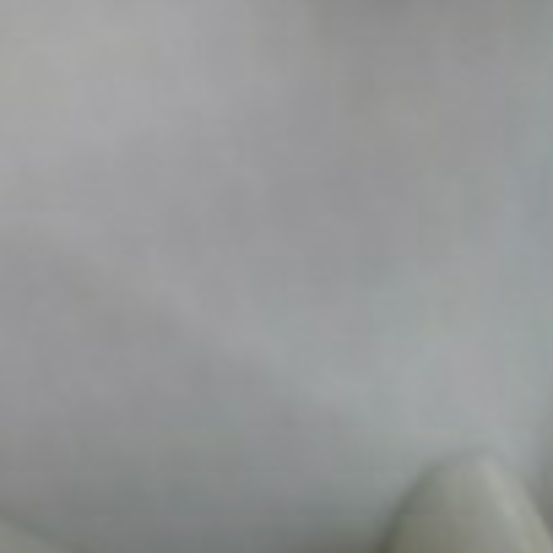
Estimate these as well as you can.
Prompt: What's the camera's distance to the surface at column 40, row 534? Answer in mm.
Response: Approx. 159 mm

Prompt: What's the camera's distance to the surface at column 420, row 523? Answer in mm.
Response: Approx. 162 mm

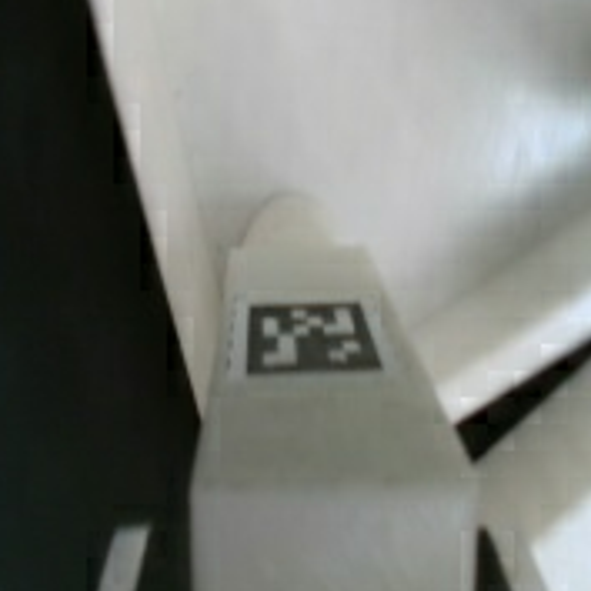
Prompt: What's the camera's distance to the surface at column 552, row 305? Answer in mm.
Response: Approx. 130 mm

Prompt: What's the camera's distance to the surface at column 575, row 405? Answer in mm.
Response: Approx. 154 mm

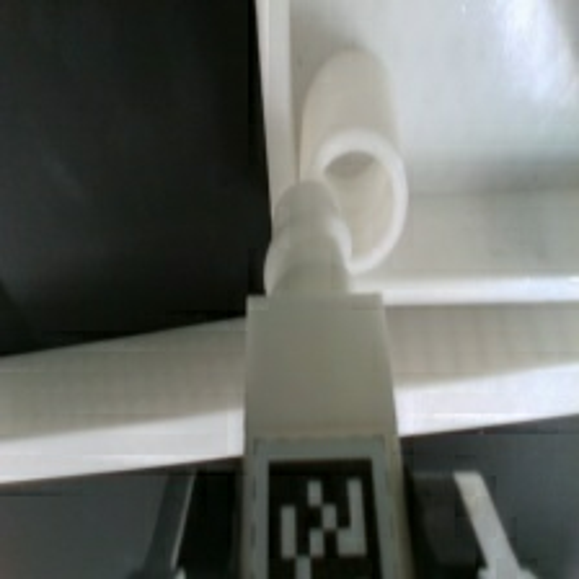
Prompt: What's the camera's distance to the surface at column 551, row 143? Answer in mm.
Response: Approx. 146 mm

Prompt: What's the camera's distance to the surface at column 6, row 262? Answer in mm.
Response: Approx. 185 mm

